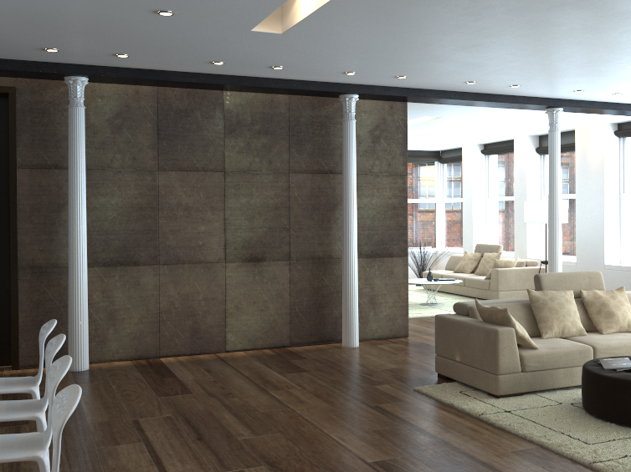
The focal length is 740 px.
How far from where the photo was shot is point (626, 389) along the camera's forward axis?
5.11 metres

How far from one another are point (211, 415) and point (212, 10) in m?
3.01

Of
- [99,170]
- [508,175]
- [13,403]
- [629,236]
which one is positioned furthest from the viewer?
[508,175]

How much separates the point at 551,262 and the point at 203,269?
178 inches

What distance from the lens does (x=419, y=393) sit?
6.31m

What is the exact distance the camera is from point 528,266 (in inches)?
502

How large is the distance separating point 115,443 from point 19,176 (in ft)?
11.5

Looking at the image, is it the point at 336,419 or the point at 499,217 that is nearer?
the point at 336,419

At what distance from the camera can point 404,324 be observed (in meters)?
9.10

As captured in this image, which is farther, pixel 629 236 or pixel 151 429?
pixel 629 236

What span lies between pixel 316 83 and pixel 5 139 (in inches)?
129

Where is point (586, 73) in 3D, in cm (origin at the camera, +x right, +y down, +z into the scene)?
(286, -172, 767)

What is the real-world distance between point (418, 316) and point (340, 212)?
281cm

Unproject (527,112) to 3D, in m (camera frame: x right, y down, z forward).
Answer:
(3.09, -1.81, 10.64)

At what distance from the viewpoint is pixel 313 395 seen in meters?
6.30

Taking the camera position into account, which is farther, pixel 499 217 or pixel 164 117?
pixel 499 217

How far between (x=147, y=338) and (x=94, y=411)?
82.7 inches

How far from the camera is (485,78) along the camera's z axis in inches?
312

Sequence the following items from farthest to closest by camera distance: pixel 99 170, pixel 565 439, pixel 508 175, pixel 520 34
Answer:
1. pixel 508 175
2. pixel 99 170
3. pixel 520 34
4. pixel 565 439

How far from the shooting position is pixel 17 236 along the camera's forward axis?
750 centimetres

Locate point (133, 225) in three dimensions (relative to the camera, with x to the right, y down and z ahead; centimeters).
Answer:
(-191, -12, 791)

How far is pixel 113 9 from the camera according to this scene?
5320 mm

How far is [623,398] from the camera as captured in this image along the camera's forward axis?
16.8ft
